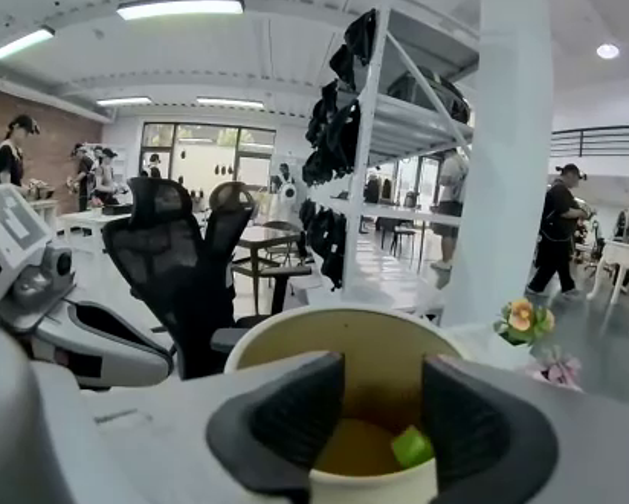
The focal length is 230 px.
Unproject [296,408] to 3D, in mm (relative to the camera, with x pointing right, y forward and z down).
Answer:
(-9, 74, 54)

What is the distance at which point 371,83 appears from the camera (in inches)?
25.86

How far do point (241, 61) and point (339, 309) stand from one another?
4.042 meters

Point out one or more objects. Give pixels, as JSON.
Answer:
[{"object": "green block", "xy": [414, 445]}]

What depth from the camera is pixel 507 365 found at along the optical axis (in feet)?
1.033

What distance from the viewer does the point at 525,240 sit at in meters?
0.605

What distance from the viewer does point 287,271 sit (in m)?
1.138

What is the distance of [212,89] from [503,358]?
5.080 m

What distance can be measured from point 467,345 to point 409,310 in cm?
55.0

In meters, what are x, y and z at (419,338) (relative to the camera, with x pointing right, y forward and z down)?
(0.097, 0.200, 0.086)

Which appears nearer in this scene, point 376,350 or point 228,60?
point 376,350

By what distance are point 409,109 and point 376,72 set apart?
18.9 cm

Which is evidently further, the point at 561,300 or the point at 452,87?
the point at 561,300

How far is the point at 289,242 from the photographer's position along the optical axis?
2.220 m

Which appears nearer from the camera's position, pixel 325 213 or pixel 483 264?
pixel 483 264

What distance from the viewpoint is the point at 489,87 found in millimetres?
580

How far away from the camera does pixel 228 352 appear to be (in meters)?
0.586

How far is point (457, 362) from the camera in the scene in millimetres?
75
